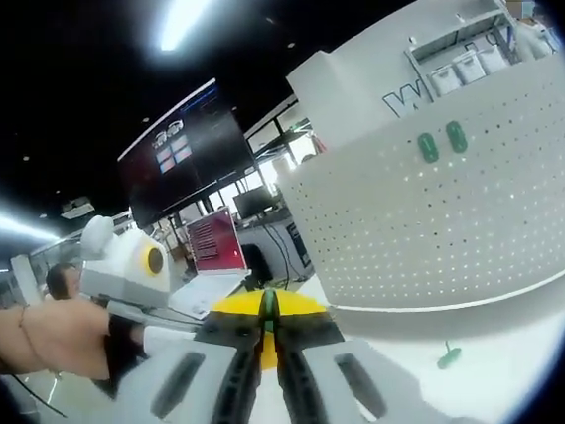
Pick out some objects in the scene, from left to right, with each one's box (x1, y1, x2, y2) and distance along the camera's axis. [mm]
large black monitor: [118, 79, 253, 228], 664 mm
laptop: [169, 207, 250, 320], 778 mm
small black monitor: [233, 186, 276, 219], 2945 mm
black office chair: [241, 244, 272, 290], 2666 mm
green plastic hook: [263, 289, 276, 333], 98 mm
green plastic hook: [417, 133, 439, 163], 234 mm

